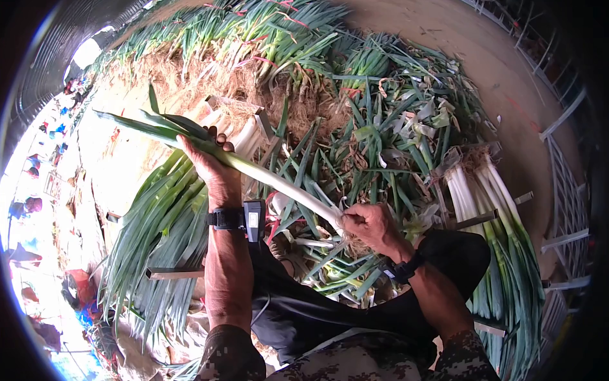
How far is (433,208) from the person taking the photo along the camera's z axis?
26.05 inches

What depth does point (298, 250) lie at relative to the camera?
2.620 ft

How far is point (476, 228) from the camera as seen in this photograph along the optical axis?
0.464m

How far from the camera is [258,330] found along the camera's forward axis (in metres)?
0.344

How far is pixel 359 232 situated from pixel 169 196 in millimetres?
550

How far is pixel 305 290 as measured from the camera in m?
0.442

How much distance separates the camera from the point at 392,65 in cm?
102.8

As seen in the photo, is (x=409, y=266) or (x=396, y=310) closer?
(x=409, y=266)

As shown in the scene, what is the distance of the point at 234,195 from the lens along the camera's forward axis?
0.320 meters

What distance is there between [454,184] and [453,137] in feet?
1.312

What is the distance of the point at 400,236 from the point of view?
0.309 metres

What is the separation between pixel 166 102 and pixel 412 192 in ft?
6.060

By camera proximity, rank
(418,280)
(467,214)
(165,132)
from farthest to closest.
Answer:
(467,214), (165,132), (418,280)

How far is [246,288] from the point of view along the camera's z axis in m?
0.302

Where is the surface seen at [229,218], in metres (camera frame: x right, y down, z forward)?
(-0.123, 0.047, 0.307)

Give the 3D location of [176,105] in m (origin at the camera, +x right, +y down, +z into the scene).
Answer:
(-0.984, -0.655, 1.191)

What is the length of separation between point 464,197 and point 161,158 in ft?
5.354

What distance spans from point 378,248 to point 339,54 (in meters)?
1.208

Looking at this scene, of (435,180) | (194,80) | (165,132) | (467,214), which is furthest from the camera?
(194,80)

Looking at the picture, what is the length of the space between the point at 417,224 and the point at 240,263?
2.157 ft

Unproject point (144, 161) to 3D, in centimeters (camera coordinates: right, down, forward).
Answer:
(-118.8, -21.1, 109.8)

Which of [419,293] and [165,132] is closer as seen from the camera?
[419,293]

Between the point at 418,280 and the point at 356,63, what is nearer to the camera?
the point at 418,280
